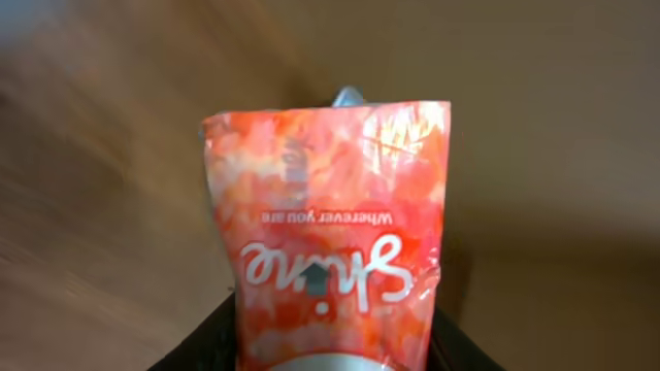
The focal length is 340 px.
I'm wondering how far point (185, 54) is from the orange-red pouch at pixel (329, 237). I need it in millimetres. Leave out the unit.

506

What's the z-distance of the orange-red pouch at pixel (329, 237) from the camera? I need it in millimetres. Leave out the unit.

66

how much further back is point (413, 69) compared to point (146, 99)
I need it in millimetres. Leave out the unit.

153

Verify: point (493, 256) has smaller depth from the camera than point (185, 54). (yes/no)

No.

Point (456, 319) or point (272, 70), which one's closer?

point (272, 70)

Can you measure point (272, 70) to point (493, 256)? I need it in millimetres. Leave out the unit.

898

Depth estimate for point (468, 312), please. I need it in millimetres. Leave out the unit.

1037

